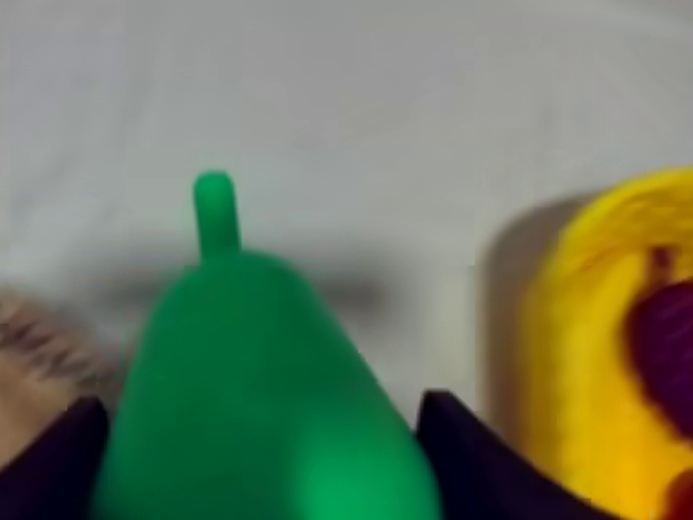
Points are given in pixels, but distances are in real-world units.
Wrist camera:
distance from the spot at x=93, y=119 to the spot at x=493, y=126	23.1 centimeters
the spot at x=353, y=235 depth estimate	38.1 centimeters
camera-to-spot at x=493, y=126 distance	40.6 centimeters
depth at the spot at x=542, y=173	40.3 centimeters
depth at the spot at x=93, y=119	37.9 centimeters
